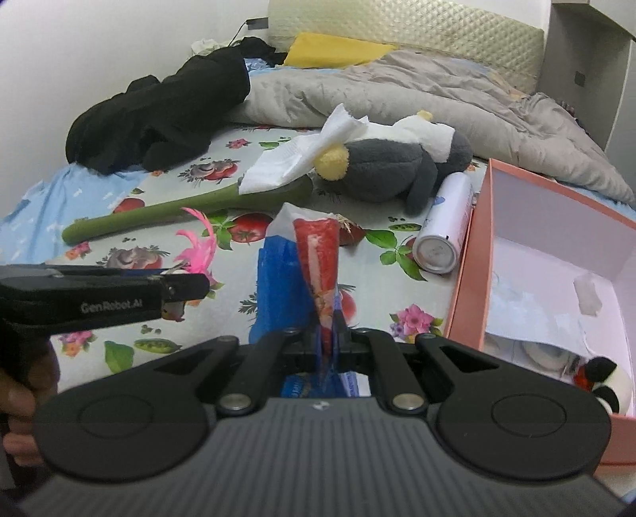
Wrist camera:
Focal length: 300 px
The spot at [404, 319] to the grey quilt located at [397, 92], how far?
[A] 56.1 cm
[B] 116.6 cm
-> A
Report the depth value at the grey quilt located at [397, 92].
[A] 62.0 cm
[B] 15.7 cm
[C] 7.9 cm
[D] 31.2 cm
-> A
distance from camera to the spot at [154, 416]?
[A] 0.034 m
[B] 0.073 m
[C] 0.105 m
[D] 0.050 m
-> D
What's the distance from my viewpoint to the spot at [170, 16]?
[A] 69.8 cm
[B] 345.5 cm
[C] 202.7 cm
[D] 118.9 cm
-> D
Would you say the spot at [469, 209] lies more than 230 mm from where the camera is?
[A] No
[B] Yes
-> B
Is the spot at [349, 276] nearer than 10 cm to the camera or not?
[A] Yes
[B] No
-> B
